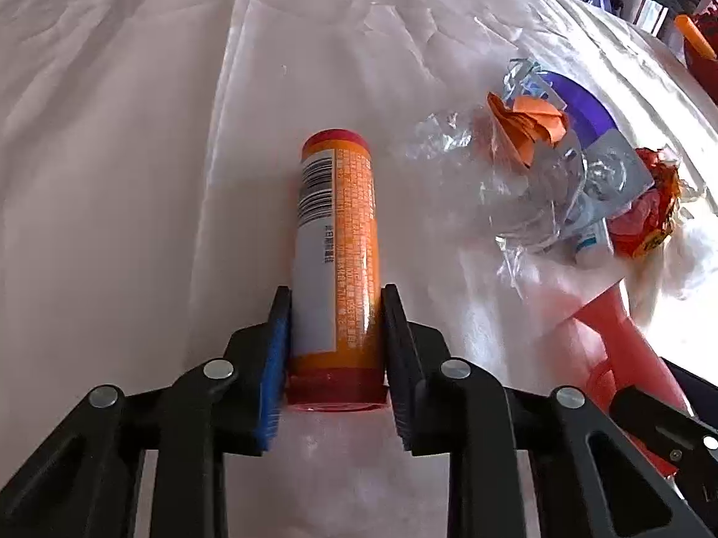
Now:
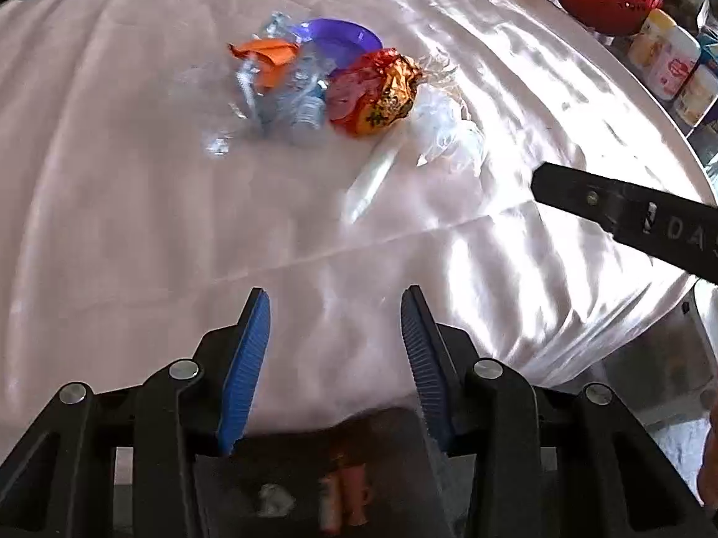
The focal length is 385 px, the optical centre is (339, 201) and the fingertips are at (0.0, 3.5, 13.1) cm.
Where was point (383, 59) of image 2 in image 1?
[662, 168]
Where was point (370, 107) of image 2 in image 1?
[655, 231]
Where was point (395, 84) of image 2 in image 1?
[675, 205]
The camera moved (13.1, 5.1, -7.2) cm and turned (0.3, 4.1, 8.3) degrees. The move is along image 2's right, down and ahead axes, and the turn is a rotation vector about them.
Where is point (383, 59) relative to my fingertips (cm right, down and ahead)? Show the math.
Match in image 1: (662, 168)
Lens distortion: too large to triangulate
Depth by eye ≈ 24.0 cm
Right of the camera ≈ 2.9 cm
Down from the camera ≈ -9.3 cm
Offset = (right, down, depth) − fingertips = (2.9, -9.3, 24.0) − (0.0, 3.5, 13.1) = (2.9, -12.8, 10.9) cm
Between the fingers? no
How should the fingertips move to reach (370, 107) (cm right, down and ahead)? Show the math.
Match in image 1: (655, 231)
Lens distortion: too large to triangulate
Depth by eye ≈ 23.0 cm
Right of the camera = (x − centre x) × depth / focal length = (370 − 339) × 23.0 / 385 = 1.9 cm
Down from the camera = (y − centre y) × depth / focal length = (107 − 201) × 23.0 / 385 = -5.6 cm
Offset = (right, down, depth) − fingertips = (1.9, -5.6, 23.0) − (0.0, 3.5, 13.1) = (1.9, -9.1, 9.9) cm
Between the fingers? no
